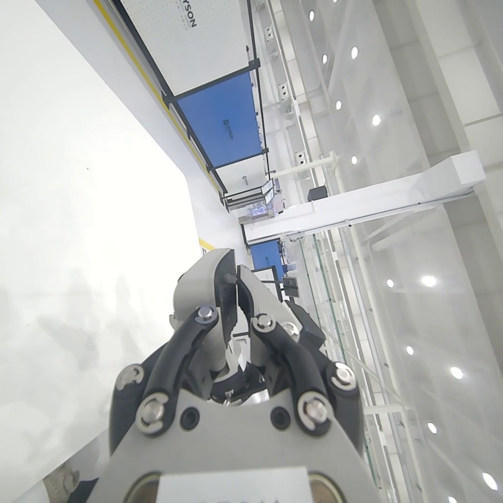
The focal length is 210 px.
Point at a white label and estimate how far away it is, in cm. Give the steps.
Position in the image: (273, 484)
Edges: (159, 484), (308, 484)
Apparent size = 308 - 159 = 149 px
Real size ≈ 3.3 cm
Depth = focal length * real size / apparent size = 210 * 3.3 / 149 = 4.7 cm
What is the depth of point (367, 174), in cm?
370.4
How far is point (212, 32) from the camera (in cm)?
151.5
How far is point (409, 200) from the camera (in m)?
2.722
